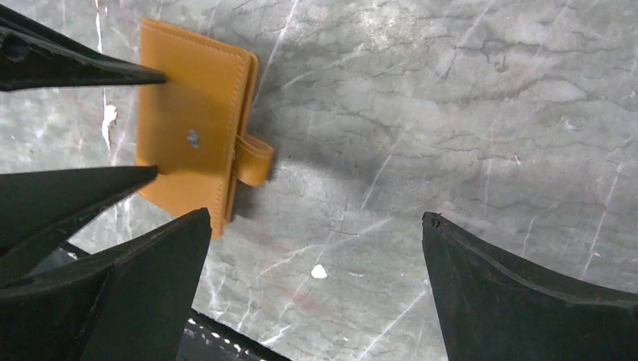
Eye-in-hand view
Operator: Checking: how far is the spot at x=591, y=30 from the spot at x=637, y=270? Use m. Leave out the unit.
Robot: 0.092
Operator: What's the distance to the spot at x=370, y=166 from the camera position? Use m. Leave out the unit.
Robot: 0.173
Operator: With the spot at x=591, y=30 as zero, what's the depth of the spot at x=399, y=54? Use m. Leave out the unit.
Robot: 0.031
Operator: whether the spot at x=65, y=356 is farther from the viewer than the spot at x=204, y=233
Robot: No
Operator: What's the distance between the spot at x=440, y=143 and the spot at x=370, y=166? Use m. Leave out the unit.
Robot: 0.034
Operator: How far from the camera would you say the spot at x=440, y=143 is? Use m. Leave out the unit.
Robot: 0.155
Operator: Compute the norm of the vector from the spot at x=204, y=233 to the spot at x=399, y=54. Use m. Leave out the unit.
Robot: 0.109
Operator: What distance separates the spot at x=637, y=270 from the camera? Use m. Leave out the unit.
Robot: 0.136
